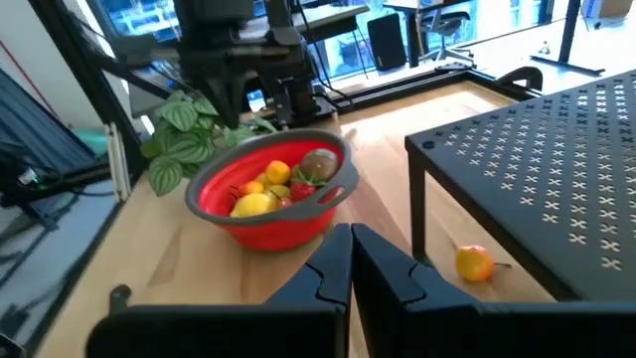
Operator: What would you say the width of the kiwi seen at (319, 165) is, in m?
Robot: 0.045 metres wide.
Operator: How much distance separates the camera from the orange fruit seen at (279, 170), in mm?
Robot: I'd say 419 millimetres.
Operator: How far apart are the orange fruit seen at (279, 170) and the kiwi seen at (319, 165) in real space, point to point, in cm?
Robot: Around 7.8 centimetres.
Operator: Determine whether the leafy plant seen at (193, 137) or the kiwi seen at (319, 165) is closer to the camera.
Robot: Looks like the kiwi.
